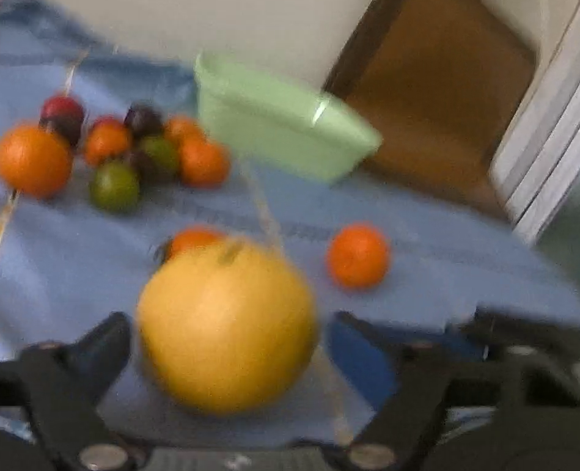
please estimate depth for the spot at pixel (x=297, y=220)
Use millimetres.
Approximately 315 mm.
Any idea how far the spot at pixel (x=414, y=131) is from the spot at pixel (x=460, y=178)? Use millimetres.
I'd say 100 mm.
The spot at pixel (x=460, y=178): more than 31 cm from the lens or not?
yep
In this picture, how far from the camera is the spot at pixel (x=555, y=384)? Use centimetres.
7.8 cm, roughly.
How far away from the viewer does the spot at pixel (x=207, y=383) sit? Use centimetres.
Looks like 12.7 cm.
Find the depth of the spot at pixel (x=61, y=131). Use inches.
Around 9.4 in.
